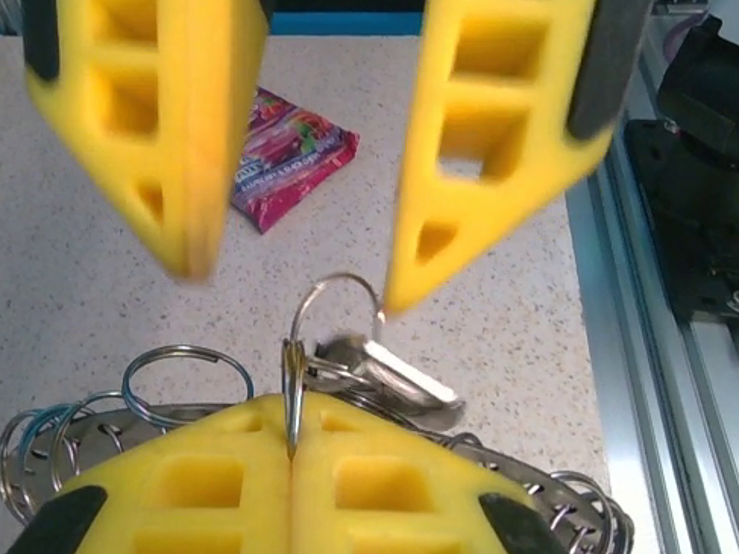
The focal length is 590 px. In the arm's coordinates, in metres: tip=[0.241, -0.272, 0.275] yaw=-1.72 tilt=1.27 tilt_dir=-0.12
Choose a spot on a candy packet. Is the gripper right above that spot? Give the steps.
Candy packet: at (295, 147)
Going straight down, the gripper lands at: (291, 428)
Error right in the image ≈ -0.025 m
Error up in the image ≈ 0.354 m
Image right, in the arm's axes = (cos(yaw), sin(yaw)) = (cos(-1.72), sin(-1.72)) = (-0.149, -0.989)
Image up, in the arm's axes = (-sin(yaw), cos(yaw)) = (0.989, -0.149)
Move = error right × image right + error up × image up = -0.025 × (-0.149, -0.989) + 0.354 × (0.989, -0.149) = (0.354, -0.028) m
Goal = tip + move = (0.241, -0.272) + (0.354, -0.028) = (0.595, -0.300) m
Length of the move = √(0.354² + (-0.028)²) = 0.355 m
Lined up (within 0.02 m)? 0.355 ≥ 0.02, so no
